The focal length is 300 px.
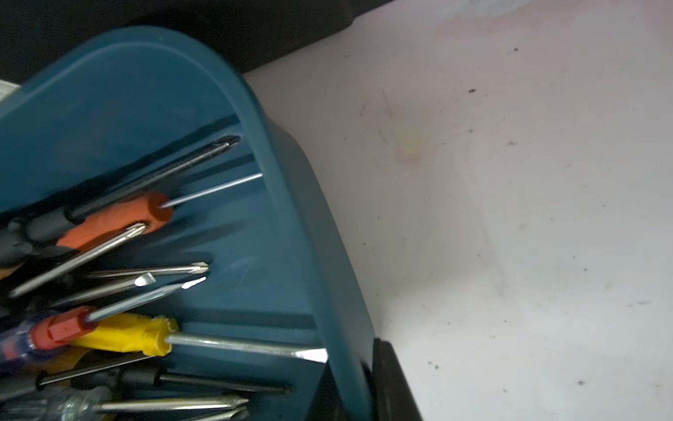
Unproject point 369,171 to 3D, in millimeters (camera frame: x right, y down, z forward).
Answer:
(16, -17, 137)

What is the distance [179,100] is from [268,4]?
0.048 metres

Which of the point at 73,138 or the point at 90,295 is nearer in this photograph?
the point at 73,138

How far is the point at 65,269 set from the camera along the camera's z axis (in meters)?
0.143

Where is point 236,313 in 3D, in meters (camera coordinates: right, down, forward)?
(-0.048, 0.046, 0.150)

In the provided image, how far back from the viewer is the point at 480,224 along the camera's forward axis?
12.3 cm

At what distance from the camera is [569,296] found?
0.113 metres

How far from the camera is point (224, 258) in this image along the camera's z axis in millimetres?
152

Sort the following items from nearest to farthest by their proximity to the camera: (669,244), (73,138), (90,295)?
1. (669,244)
2. (73,138)
3. (90,295)

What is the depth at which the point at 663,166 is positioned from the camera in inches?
4.09

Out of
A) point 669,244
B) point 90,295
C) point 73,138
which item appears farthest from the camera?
point 90,295

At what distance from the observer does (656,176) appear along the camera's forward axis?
104 millimetres

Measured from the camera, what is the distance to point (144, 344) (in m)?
0.144

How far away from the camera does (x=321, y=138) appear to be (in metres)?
0.144

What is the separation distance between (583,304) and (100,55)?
19.0 centimetres

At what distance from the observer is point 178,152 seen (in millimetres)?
146

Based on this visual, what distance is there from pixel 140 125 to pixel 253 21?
6.1 cm

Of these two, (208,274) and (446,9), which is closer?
(446,9)

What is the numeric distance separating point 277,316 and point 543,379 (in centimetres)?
11.5

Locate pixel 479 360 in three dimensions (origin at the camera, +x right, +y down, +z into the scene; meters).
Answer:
(0.060, 0.058, 0.123)

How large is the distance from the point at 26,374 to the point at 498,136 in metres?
0.225

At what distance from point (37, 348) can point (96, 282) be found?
2.9 centimetres

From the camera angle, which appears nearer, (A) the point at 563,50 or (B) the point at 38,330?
(A) the point at 563,50
